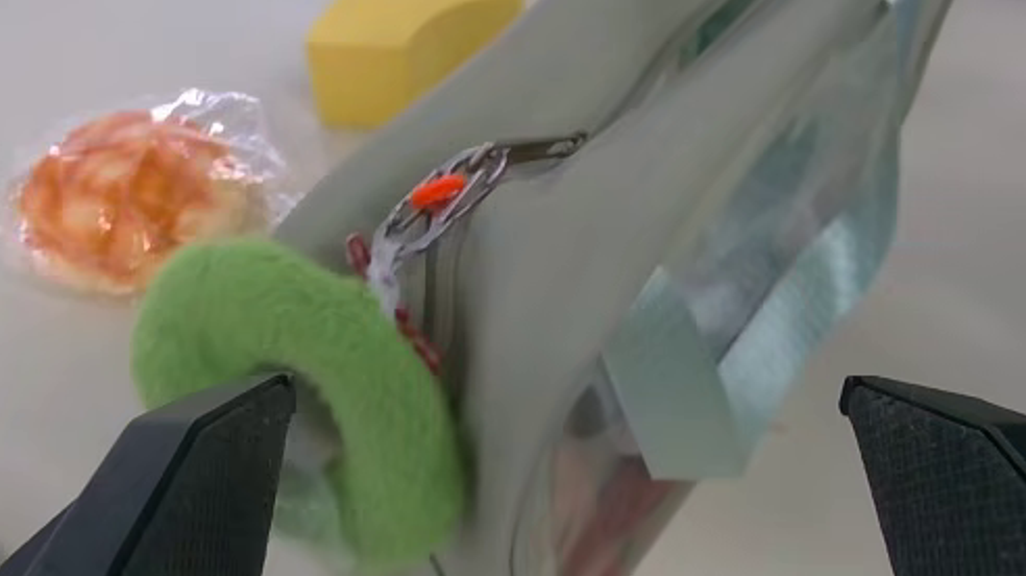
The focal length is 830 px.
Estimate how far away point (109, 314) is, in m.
0.341
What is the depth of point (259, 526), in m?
0.089
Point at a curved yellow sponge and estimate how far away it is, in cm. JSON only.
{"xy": [420, 17], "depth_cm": 37.7}
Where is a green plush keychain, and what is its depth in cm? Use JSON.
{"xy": [234, 309], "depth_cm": 13.1}
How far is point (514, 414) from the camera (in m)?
0.143
